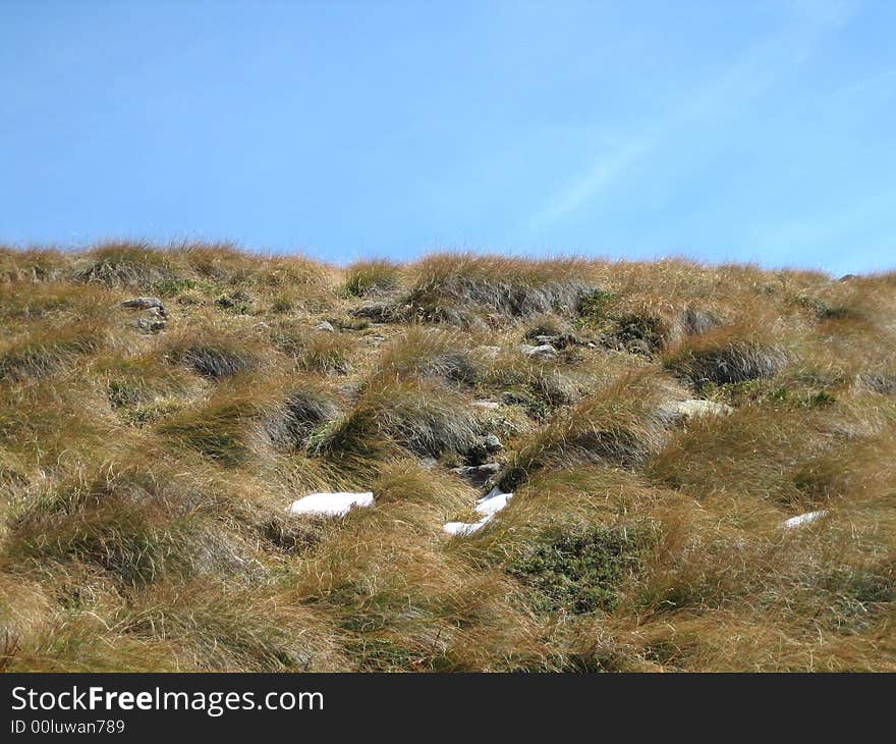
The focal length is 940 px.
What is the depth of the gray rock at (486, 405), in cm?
1053.9
